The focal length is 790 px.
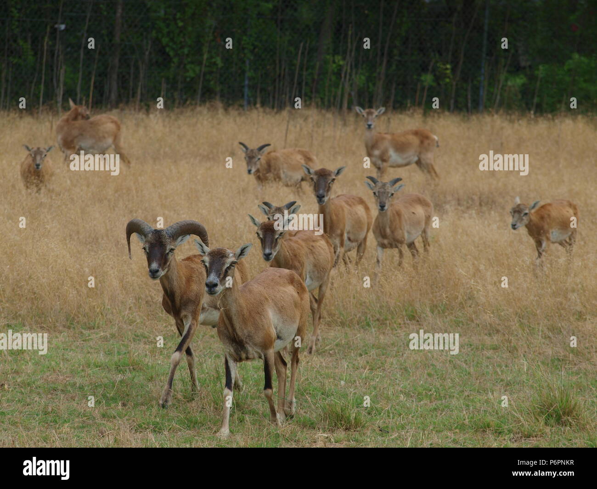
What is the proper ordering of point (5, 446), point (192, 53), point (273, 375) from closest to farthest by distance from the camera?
point (5, 446) < point (273, 375) < point (192, 53)

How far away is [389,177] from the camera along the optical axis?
18844mm

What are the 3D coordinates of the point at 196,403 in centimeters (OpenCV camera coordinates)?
(-92, 143, 710)

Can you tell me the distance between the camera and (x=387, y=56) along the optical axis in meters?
25.8

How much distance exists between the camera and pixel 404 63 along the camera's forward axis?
2600 cm

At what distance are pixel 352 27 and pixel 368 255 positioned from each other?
14.9 meters

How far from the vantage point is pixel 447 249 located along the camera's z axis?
11227 millimetres

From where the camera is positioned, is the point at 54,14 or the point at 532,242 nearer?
the point at 532,242

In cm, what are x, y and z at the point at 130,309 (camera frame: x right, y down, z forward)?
(-203, 79, 958)

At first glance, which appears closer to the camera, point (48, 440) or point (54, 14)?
point (48, 440)

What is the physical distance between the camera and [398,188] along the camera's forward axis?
38.6 ft

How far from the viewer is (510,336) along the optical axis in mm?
8750

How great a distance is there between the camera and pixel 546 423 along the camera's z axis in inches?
257

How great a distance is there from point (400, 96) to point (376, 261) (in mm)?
15856

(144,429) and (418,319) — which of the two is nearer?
(144,429)

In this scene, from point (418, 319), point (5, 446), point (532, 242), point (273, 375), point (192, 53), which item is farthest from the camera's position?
point (192, 53)

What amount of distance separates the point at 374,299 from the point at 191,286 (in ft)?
10.0

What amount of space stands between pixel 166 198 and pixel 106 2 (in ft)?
42.1

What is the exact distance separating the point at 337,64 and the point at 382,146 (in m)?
7.81

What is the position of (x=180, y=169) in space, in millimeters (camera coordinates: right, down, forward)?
(-2436, -1542, 16297)

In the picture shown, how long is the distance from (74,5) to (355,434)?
21.6m

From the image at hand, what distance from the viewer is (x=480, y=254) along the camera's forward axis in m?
11.0

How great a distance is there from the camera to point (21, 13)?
23.8 m
